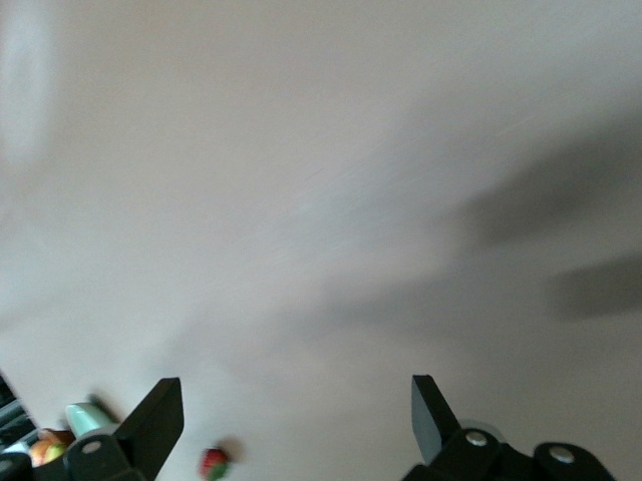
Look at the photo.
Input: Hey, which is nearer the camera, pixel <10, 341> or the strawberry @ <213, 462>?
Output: the strawberry @ <213, 462>
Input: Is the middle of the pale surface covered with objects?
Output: No, it's empty
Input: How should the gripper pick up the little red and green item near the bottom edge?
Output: Gently, with a light squeeze
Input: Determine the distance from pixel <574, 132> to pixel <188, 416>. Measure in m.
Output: roughly 0.454 meters
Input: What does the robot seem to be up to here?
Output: It seems to be moving over a pale surface with its gripper open, perhaps to pick up one of the small objects.
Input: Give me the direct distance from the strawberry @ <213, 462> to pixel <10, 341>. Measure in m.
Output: roughly 0.754 meters
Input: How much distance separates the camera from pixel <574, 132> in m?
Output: roughly 0.135 meters
